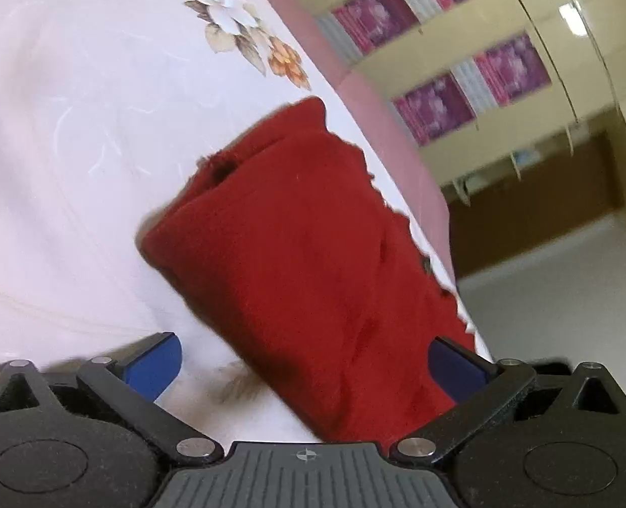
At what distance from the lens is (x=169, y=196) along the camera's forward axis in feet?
0.60

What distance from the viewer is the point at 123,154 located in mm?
166

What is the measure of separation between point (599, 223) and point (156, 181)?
3756 mm

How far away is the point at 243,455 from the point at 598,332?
9.657 ft

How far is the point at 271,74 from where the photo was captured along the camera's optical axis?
1.071 feet

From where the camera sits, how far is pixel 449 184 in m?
2.83

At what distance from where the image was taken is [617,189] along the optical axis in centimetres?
253.6

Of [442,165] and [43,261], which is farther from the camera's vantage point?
[442,165]

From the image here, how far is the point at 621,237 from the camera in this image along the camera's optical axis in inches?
96.92

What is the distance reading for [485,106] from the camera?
222.7 centimetres

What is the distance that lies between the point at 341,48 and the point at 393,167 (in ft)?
4.28

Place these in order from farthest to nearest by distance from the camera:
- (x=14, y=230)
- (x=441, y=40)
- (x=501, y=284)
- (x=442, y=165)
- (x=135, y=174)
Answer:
(x=501, y=284) > (x=442, y=165) > (x=441, y=40) > (x=135, y=174) > (x=14, y=230)

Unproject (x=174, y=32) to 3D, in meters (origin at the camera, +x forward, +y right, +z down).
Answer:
(0.227, -0.100, -0.161)

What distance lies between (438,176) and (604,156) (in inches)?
63.41

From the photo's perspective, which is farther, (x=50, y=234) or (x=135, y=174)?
(x=135, y=174)

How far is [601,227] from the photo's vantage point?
2698 mm

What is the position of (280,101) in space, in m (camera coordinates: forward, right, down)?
(0.318, -0.029, -0.136)

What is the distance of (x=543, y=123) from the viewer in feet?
7.10

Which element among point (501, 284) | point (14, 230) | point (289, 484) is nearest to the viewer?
point (289, 484)

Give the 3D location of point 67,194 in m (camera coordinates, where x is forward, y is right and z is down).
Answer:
(0.134, -0.104, -0.025)

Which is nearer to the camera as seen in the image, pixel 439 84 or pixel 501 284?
pixel 439 84

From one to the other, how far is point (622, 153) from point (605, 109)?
38.6 centimetres

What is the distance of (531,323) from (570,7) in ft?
7.79
